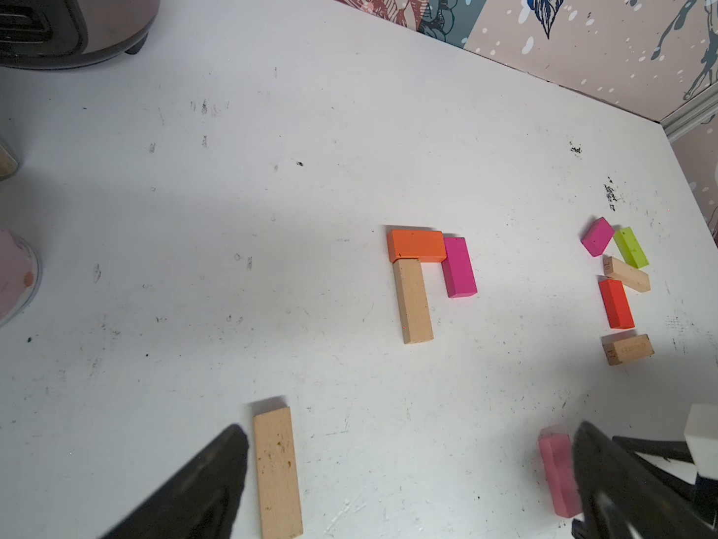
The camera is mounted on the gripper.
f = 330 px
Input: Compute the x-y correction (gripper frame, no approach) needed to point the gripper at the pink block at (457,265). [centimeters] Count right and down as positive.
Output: [5.3, 8.4]
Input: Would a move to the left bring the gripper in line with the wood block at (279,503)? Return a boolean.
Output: True
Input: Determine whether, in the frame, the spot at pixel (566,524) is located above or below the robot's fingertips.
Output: Below
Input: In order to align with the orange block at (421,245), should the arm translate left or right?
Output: right
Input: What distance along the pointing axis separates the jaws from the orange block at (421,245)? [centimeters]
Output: 24.4
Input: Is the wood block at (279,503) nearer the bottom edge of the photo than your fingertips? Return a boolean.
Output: True
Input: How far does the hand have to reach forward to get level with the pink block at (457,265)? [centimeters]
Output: 24.4
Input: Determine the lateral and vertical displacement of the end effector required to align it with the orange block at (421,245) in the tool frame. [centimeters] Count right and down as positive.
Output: [1.4, 6.2]
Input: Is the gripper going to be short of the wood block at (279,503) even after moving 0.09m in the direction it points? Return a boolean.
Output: False
